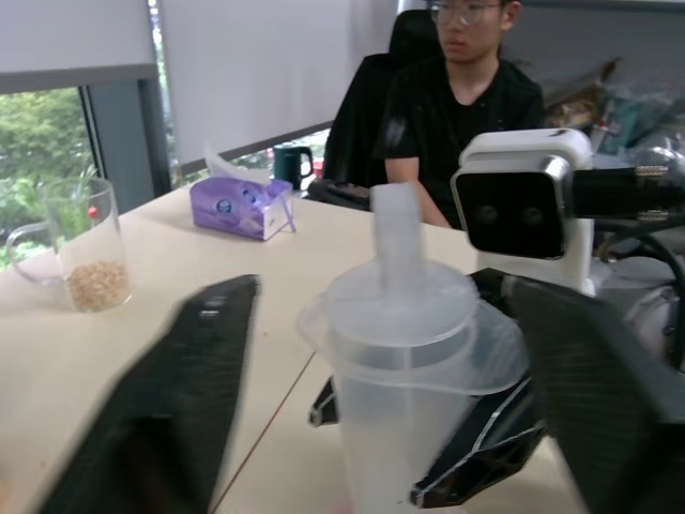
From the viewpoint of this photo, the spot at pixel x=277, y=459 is 29.4 cm away.
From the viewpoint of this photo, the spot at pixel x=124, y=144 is 103.0 cm away.
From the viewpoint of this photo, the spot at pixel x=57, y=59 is 72.8 cm away.
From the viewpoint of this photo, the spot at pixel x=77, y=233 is 40.1 cm away.
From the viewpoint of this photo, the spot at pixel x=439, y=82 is 101.5 cm away.
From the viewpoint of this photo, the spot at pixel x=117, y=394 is 6.5 cm away.
